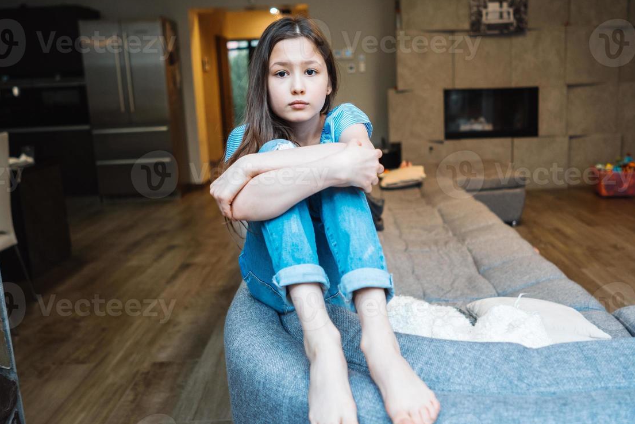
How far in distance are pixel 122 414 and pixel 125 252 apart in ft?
7.18

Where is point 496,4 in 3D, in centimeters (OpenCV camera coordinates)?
(168, -195, 519)

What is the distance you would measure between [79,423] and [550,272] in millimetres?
1691

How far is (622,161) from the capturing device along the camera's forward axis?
16.5 ft

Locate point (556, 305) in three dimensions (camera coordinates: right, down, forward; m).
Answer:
(0.66, 0.26, 1.54)

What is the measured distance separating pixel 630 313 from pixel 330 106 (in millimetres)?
1027

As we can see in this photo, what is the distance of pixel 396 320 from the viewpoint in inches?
54.2

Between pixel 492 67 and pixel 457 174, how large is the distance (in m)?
1.74

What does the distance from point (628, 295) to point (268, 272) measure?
210 cm

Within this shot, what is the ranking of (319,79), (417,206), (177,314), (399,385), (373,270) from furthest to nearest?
(417,206)
(177,314)
(319,79)
(373,270)
(399,385)

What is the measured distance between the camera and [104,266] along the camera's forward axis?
146 inches

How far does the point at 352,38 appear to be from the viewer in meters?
6.18

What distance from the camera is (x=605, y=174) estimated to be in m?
4.85

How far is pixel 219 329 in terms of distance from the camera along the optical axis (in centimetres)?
262

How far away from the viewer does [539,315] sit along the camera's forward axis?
1.38 m

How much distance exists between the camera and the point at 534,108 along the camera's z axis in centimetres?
547

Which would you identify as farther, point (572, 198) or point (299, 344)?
point (572, 198)

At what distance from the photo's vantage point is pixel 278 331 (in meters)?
1.14

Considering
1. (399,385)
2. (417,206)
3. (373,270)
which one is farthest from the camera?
(417,206)

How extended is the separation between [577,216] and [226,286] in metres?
2.79

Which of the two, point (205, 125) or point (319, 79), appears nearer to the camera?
point (319, 79)

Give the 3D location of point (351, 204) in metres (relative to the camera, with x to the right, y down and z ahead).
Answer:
(0.07, -0.02, 1.14)

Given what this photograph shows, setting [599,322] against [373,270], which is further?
[599,322]
